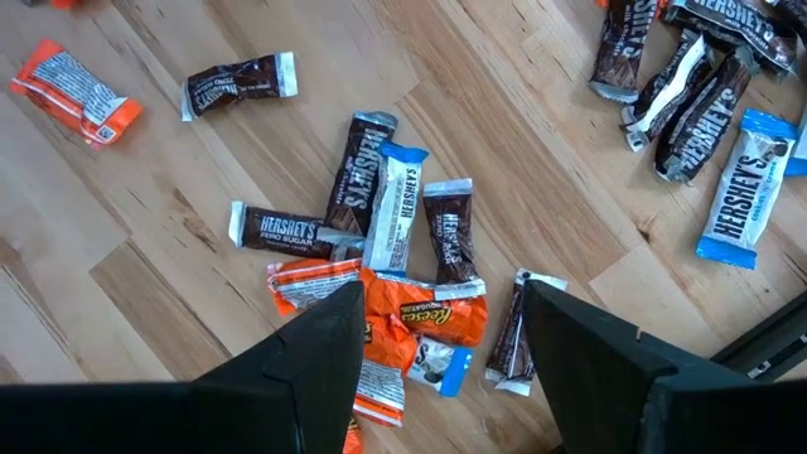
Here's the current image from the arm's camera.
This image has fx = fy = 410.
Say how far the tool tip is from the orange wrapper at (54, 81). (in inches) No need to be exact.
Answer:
approx 12 in
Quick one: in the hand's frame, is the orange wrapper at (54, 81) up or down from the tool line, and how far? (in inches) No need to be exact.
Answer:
up: 2 in
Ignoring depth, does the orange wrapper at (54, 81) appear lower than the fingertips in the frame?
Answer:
no
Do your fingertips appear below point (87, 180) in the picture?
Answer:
yes
